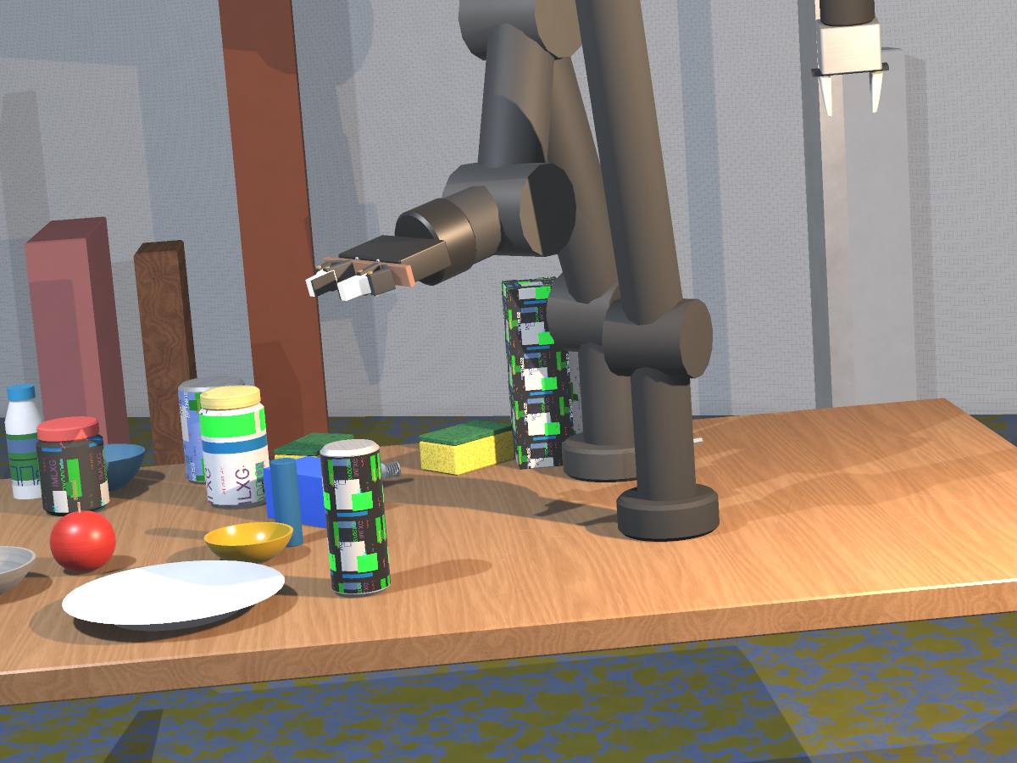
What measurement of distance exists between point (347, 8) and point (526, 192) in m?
3.794

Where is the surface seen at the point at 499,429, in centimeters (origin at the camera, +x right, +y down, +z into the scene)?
(-1.0, 5.3, 240.6)

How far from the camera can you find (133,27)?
19.390 feet

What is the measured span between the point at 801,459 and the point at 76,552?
30.60 inches

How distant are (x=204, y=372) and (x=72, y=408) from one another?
1.071m

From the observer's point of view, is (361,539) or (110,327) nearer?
(361,539)

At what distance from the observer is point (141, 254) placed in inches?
156.88

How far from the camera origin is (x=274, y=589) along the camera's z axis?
6.281 feet

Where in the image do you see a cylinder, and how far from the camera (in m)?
[286,497], 2.111 m

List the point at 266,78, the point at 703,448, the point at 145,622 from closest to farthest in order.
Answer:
the point at 145,622, the point at 703,448, the point at 266,78

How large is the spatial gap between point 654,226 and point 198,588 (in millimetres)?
531

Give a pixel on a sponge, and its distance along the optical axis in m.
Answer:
(466, 447), 2.372 m

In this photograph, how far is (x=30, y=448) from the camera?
2.394 m

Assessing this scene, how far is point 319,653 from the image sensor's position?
5.936 feet

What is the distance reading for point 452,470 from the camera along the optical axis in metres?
2.369

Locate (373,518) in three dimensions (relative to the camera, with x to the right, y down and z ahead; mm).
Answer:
(-119, 121, 1921)

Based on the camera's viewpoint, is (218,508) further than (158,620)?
Yes

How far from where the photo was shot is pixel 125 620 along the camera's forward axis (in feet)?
6.225

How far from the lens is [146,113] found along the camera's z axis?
595.0 centimetres
